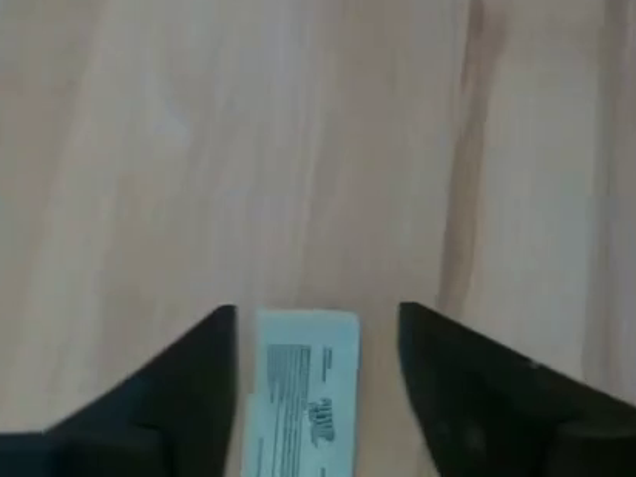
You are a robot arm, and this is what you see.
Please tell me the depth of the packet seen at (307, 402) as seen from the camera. 16.5 centimeters
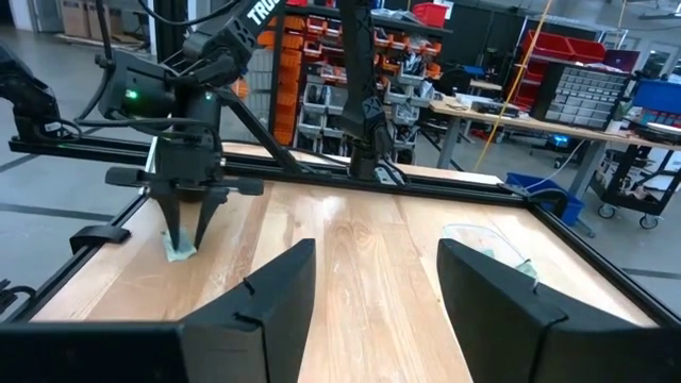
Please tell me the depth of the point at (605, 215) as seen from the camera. 298.9 centimeters
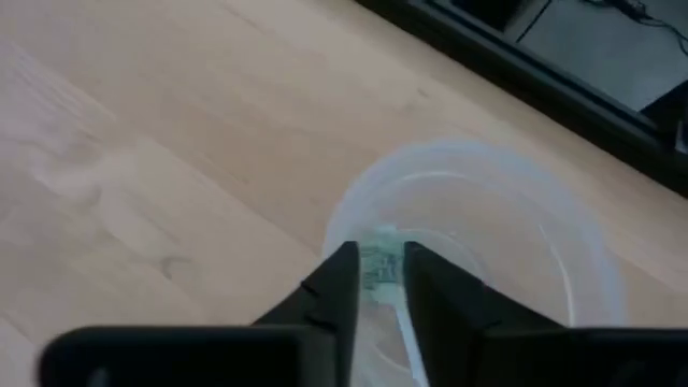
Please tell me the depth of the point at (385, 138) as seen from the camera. 19.4 centimeters
